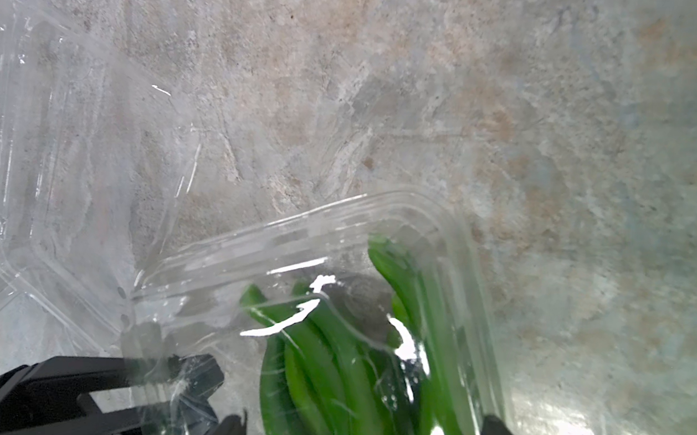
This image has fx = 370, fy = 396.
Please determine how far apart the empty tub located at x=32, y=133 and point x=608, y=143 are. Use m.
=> 0.364 metres
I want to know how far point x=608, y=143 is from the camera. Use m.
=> 0.124 metres
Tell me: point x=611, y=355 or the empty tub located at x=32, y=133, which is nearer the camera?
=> Point x=611, y=355
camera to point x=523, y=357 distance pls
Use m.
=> 0.144 metres
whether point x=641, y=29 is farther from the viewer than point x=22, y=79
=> No
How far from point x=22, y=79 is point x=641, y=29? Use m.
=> 0.375 metres
